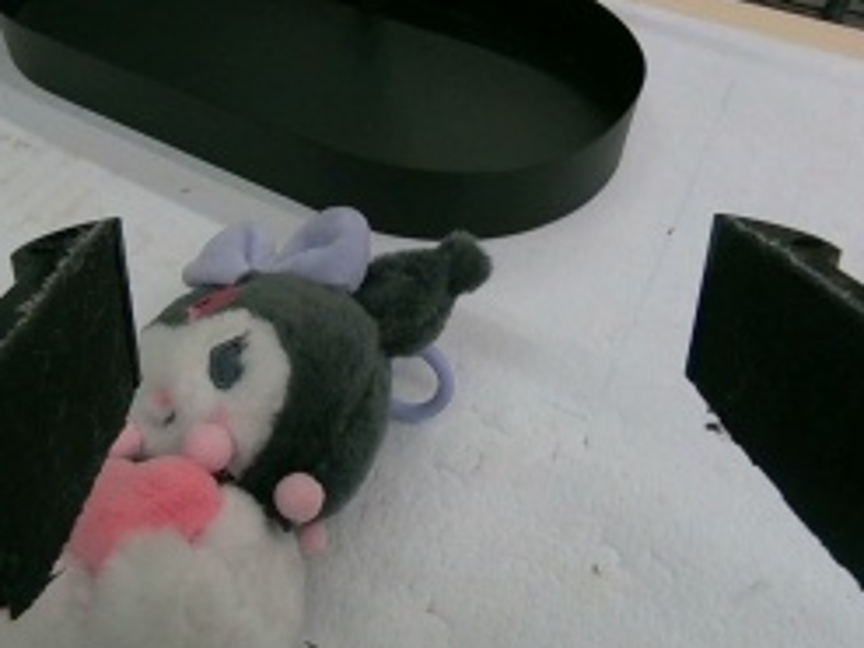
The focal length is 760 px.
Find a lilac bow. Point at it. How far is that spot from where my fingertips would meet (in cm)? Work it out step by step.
Where the fingertips would meet: at (412, 348), depth ≈ 11.2 cm
Lilac bow: at (323, 253), depth ≈ 18.3 cm
Ahead = object depth − fingertip depth = 18.3 − 11.2 = 7.1 cm
Right of the fingertips ≈ -1.6 cm
Down from the fingertips ≈ -1.9 cm
Total distance = √(ahead² + right² + down²) = √(7.1² + (-1.6)² + (-1.9)²) = 7.5 cm
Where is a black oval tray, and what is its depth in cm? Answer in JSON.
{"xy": [362, 64], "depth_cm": 33.6}
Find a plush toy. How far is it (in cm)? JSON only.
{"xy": [159, 628], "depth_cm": 12.2}
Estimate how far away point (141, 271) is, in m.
0.252
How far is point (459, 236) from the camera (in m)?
0.196
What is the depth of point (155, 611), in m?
0.122
